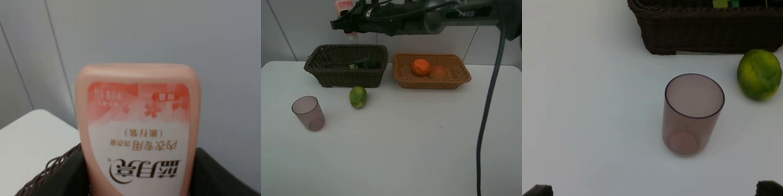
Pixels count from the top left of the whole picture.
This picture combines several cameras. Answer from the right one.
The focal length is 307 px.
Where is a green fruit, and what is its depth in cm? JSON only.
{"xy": [759, 75], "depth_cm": 43.0}
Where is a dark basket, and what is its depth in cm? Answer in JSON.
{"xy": [714, 32], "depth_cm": 48.1}
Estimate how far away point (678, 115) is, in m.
0.326
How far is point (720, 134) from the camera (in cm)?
43.1
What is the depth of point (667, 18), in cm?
44.6
